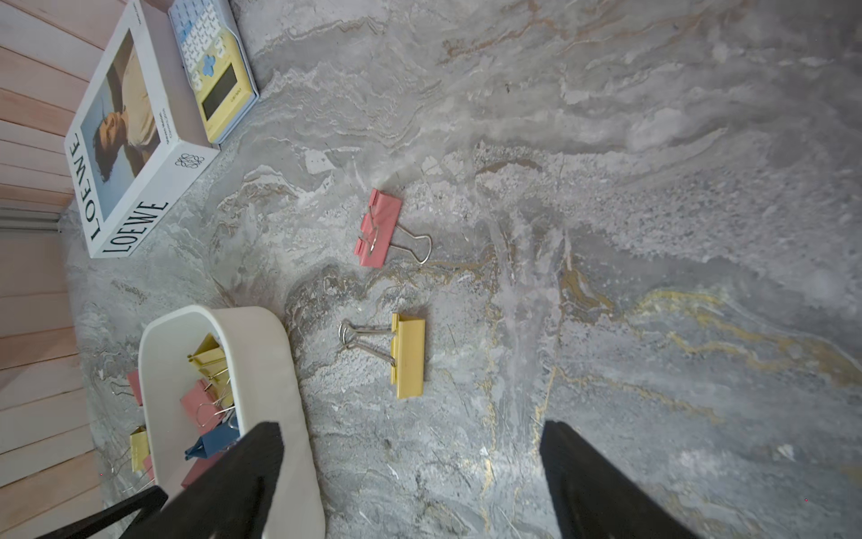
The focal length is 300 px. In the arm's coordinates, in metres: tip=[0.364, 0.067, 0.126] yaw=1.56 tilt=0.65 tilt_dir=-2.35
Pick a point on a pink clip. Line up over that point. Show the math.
Pink clip: pixel (384, 206)
Going straight down, the gripper lands at: (501, 344)
Error right in the image ≈ -0.079 m
Error up in the image ≈ 0.087 m
Image right, in the arm's axes = (cos(yaw), sin(yaw)) = (cos(1.56), sin(1.56)) = (0.011, 1.000)
Image up, in the arm's axes = (-sin(yaw), cos(yaw)) = (-1.000, 0.011)
Move = error right × image right + error up × image up = -0.079 × (0.011, 1.000) + 0.087 × (-1.000, 0.011) = (-0.088, -0.078) m
Goal = tip + move = (0.364, 0.067) + (-0.088, -0.078) = (0.276, -0.011) m
Distance to move = √((-0.088)² + (-0.078)²) = 0.118 m
Already lined up (within 0.02 m)? 0.118 ≥ 0.02, so no
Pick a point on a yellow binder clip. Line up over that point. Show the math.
Yellow binder clip: pixel (405, 360)
Going straight down, the gripper lands at: (501, 344)
Error right in the image ≈ -0.060 m
Error up in the image ≈ -0.014 m
Image right, in the arm's axes = (cos(yaw), sin(yaw)) = (cos(1.56), sin(1.56)) = (0.011, 1.000)
Image up, in the arm's axes = (-sin(yaw), cos(yaw)) = (-1.000, 0.011)
Move = error right × image right + error up × image up = -0.060 × (0.011, 1.000) + (-0.014) × (-1.000, 0.011) = (0.013, -0.060) m
Goal = tip + move = (0.364, 0.067) + (0.013, -0.060) = (0.377, 0.007) m
Distance to move = √(0.013² + (-0.060)²) = 0.061 m
Already lined up (within 0.02 m)? 0.061 ≥ 0.02, so no
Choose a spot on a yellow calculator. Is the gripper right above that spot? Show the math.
Yellow calculator: pixel (202, 19)
Going straight down, the gripper lands at: (501, 344)
Error right in the image ≈ -0.299 m
Error up in the image ≈ 0.278 m
Image right, in the arm's axes = (cos(yaw), sin(yaw)) = (cos(1.56), sin(1.56)) = (0.011, 1.000)
Image up, in the arm's axes = (-sin(yaw), cos(yaw)) = (-1.000, 0.011)
Move = error right × image right + error up × image up = -0.299 × (0.011, 1.000) + 0.278 × (-1.000, 0.011) = (-0.281, -0.296) m
Goal = tip + move = (0.364, 0.067) + (-0.281, -0.296) = (0.083, -0.229) m
Distance to move = √((-0.281)² + (-0.296)²) = 0.408 m
Lined up (within 0.02 m)? 0.408 ≥ 0.02, so no
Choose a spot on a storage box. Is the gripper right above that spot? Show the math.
Storage box: pixel (139, 148)
Going straight down, the gripper lands at: (501, 344)
Error right in the image ≈ -0.388 m
Error up in the image ≈ 0.163 m
Image right, in the arm's axes = (cos(yaw), sin(yaw)) = (cos(1.56), sin(1.56)) = (0.011, 1.000)
Image up, in the arm's axes = (-sin(yaw), cos(yaw)) = (-1.000, 0.011)
Move = error right × image right + error up × image up = -0.388 × (0.011, 1.000) + 0.163 × (-1.000, 0.011) = (-0.167, -0.386) m
Goal = tip + move = (0.364, 0.067) + (-0.167, -0.386) = (0.197, -0.319) m
Distance to move = √((-0.167)² + (-0.386)²) = 0.421 m
Lined up (within 0.02 m)? 0.421 ≥ 0.02, so no
